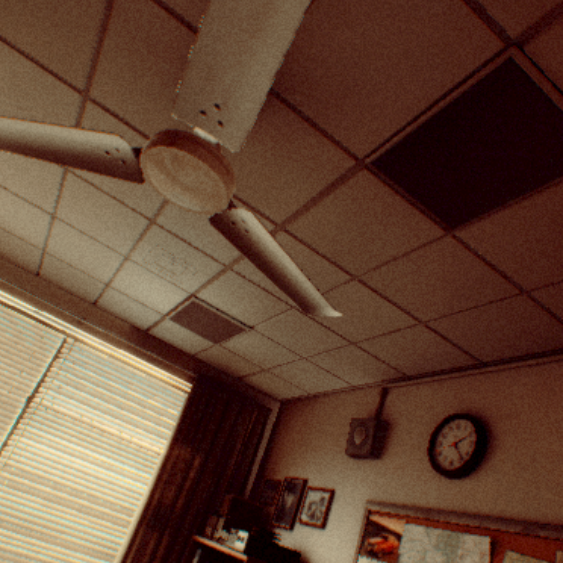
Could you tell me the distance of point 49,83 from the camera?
2271mm

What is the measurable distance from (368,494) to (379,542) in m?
0.39

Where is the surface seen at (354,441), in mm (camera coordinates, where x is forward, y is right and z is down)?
(3649, 568, 1244)

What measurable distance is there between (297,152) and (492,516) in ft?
6.91

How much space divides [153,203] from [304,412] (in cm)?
278

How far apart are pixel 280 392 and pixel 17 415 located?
2.46 meters

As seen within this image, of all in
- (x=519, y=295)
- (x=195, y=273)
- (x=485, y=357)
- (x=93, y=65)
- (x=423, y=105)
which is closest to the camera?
(x=423, y=105)

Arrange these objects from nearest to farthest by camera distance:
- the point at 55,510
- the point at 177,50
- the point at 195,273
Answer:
the point at 177,50
the point at 195,273
the point at 55,510

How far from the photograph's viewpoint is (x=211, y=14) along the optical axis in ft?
4.03

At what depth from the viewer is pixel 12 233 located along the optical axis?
3.84 m

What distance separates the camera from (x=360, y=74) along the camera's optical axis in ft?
5.61

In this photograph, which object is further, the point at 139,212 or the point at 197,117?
the point at 139,212

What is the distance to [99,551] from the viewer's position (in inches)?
162

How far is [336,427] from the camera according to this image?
13.6ft

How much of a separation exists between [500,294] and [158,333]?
327 centimetres

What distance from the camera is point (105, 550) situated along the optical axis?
4.16 m

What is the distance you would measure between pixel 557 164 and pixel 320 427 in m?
3.23

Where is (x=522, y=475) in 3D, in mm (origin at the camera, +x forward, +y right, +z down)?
(2476, 1281, 1037)

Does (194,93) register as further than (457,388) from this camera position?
No

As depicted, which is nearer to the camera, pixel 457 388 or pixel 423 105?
pixel 423 105

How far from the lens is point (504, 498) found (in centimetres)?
249

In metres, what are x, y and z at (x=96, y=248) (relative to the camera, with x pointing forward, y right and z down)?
(3.56, -1.34, -0.22)

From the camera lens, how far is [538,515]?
229 centimetres
